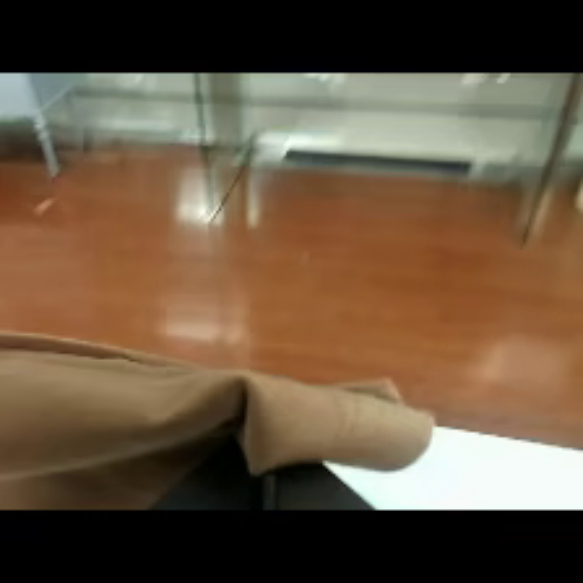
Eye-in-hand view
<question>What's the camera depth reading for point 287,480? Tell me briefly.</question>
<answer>Maybe 14.9 cm.</answer>
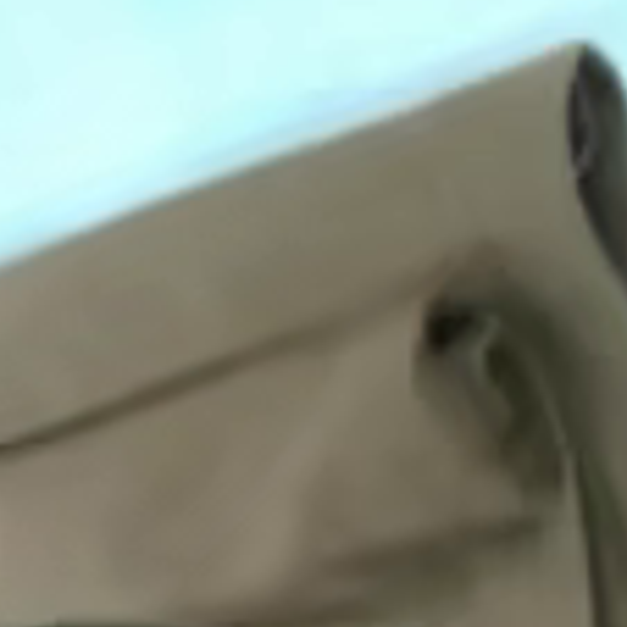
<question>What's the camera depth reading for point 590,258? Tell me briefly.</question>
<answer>Maybe 19.1 cm.</answer>
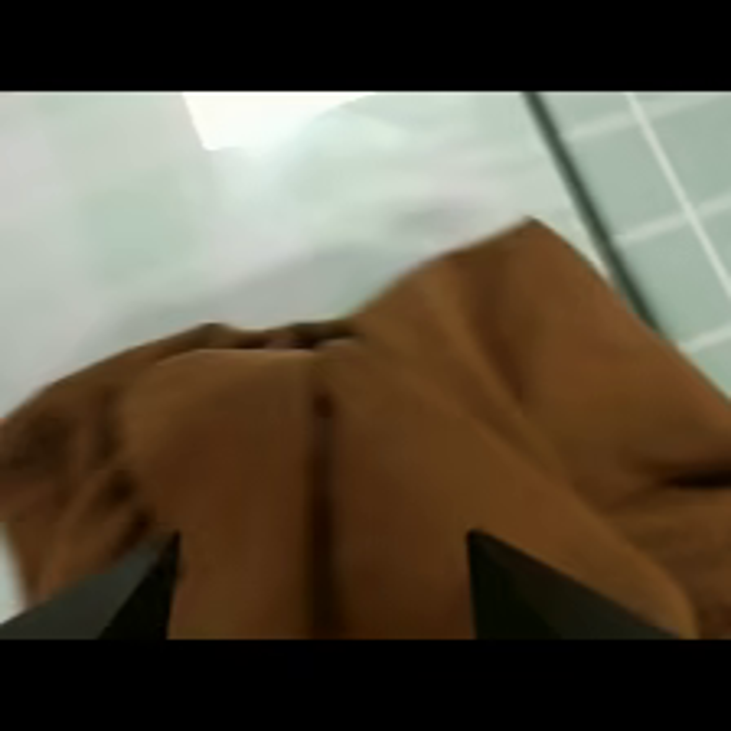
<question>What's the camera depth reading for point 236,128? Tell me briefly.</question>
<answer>Maybe 32.1 cm.</answer>
